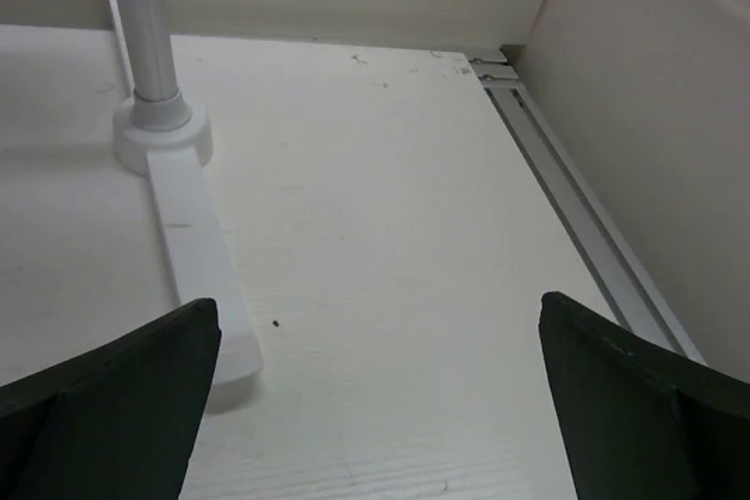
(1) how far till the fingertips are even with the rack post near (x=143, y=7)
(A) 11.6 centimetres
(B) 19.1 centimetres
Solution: B
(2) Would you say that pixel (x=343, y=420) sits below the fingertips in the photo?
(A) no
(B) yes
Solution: B
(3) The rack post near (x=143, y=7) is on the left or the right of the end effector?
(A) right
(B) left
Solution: B
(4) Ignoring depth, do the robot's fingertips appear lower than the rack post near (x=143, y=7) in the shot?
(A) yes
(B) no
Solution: A
